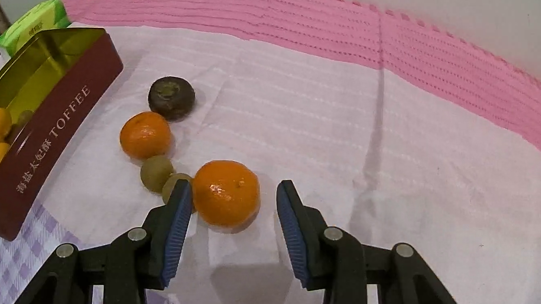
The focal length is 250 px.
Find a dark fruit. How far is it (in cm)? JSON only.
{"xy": [171, 98], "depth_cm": 19.5}
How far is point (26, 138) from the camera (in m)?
0.155
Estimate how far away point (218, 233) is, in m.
0.148
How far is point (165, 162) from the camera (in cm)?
16.3
